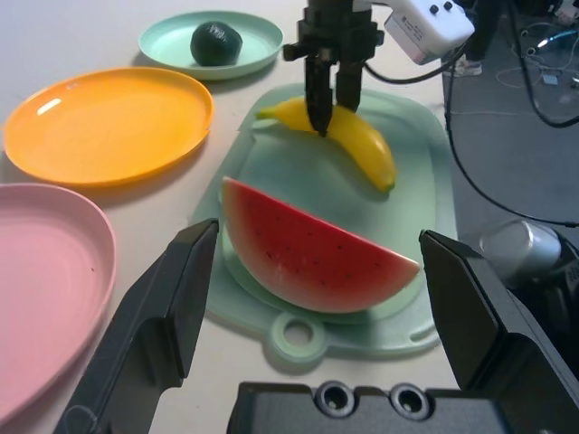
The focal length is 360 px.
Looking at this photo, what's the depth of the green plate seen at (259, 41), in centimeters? 53.1
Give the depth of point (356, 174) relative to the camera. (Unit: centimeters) 34.6
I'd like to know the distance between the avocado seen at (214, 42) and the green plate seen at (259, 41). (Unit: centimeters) 9.9
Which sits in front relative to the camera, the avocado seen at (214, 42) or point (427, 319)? point (427, 319)
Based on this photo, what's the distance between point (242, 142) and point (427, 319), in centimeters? 24.6
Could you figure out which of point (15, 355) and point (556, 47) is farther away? point (556, 47)
